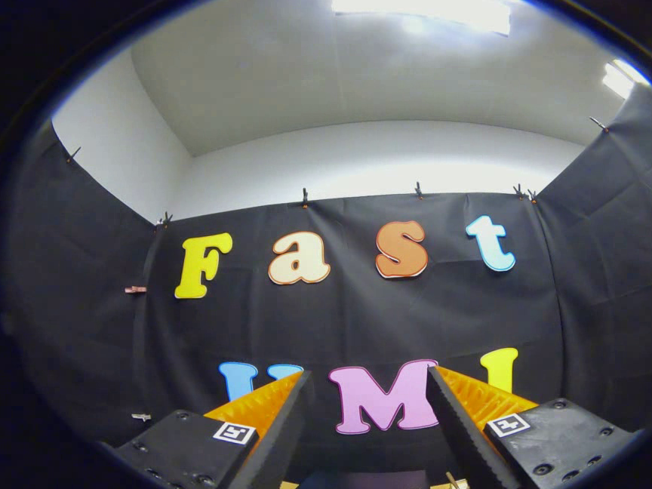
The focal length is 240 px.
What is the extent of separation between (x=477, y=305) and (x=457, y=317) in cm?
9.3

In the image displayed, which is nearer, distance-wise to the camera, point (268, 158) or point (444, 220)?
point (444, 220)

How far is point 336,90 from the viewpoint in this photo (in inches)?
58.22

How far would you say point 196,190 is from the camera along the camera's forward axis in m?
1.65

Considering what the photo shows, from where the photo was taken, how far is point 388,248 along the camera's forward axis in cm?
85.0

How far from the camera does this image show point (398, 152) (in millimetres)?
1506

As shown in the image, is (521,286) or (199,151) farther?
(199,151)

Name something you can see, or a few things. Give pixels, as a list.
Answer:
- black cloth wall (595, 285)
- lit ceiling (362, 66)

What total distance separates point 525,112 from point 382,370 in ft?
8.39

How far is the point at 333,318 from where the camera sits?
2.474ft

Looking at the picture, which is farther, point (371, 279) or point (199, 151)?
point (199, 151)

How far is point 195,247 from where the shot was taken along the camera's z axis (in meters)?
0.94

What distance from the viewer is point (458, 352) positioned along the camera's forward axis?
0.62 m

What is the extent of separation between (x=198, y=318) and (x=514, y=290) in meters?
1.21

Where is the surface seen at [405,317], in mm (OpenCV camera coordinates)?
(250, 268, 717)

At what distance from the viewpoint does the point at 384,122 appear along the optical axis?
1.73 meters

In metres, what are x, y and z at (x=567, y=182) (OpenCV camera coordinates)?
(1.032, -0.351, 0.627)

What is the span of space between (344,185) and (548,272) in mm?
1201
